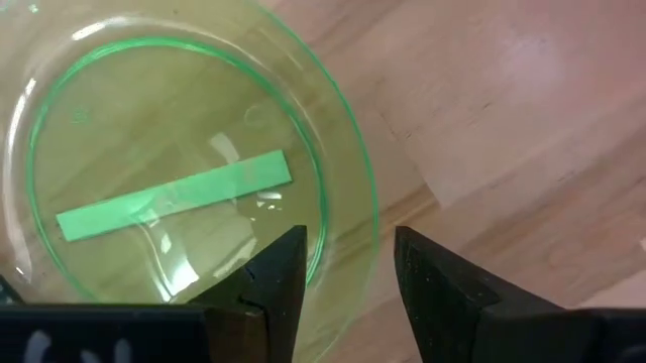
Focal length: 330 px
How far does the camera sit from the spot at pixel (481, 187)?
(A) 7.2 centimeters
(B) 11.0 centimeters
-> (B) 11.0 centimeters
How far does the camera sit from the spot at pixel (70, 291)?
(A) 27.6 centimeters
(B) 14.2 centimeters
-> (B) 14.2 centimeters
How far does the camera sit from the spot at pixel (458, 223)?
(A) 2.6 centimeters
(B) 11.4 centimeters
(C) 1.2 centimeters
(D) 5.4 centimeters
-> (B) 11.4 centimeters
